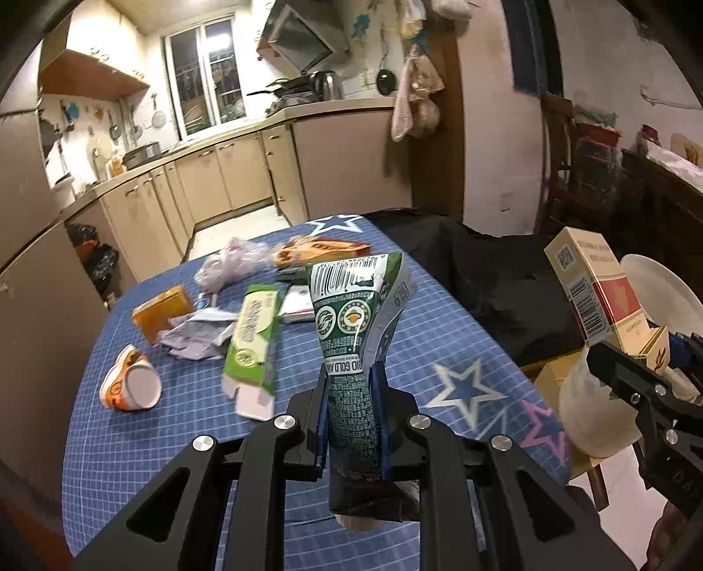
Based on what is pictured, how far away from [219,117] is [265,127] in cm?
140.2

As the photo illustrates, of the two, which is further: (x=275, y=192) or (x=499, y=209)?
(x=275, y=192)

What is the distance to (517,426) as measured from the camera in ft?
0.591

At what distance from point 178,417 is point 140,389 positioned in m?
0.055

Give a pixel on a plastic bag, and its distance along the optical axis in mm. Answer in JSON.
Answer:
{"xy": [232, 263], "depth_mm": 377}

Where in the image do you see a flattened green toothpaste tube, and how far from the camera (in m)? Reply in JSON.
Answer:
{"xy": [358, 325], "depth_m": 0.087}

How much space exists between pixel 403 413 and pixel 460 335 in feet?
0.703

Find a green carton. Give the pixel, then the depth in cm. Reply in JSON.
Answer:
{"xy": [252, 338], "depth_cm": 25.8}

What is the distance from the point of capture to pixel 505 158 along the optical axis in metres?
0.945

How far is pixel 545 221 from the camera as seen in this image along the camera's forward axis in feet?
3.956

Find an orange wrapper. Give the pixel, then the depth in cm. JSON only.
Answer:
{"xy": [320, 252], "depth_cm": 38.1}

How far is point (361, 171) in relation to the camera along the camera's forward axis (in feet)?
3.462

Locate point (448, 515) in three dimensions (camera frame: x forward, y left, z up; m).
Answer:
(0.039, -0.020, -0.045)

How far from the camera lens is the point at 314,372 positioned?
10.12 inches

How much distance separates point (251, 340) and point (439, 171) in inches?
40.20

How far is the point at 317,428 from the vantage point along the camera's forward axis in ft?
0.240

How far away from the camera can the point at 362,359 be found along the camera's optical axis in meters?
0.084

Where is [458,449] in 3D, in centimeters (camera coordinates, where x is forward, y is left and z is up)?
(6.1, -3.0, -4.2)

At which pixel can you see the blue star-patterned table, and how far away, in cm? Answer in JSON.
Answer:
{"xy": [439, 333], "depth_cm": 27.5}

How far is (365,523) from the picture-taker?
9.1cm

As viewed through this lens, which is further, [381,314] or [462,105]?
[462,105]

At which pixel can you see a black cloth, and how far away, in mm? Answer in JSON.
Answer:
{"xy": [491, 272], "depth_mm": 896}

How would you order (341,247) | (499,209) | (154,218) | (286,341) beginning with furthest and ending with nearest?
(154,218), (499,209), (341,247), (286,341)
